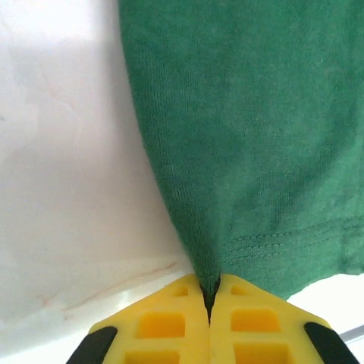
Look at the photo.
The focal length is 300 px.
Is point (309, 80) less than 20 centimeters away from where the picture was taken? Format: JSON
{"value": true}
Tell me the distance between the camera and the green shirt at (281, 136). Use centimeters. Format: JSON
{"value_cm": 9.9}
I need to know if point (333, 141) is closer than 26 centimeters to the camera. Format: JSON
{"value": true}
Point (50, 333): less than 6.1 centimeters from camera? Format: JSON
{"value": false}
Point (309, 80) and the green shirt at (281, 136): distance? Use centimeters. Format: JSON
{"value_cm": 2.1}
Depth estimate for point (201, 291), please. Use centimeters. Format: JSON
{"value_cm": 8.0}
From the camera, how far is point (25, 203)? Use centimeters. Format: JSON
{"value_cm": 8.6}
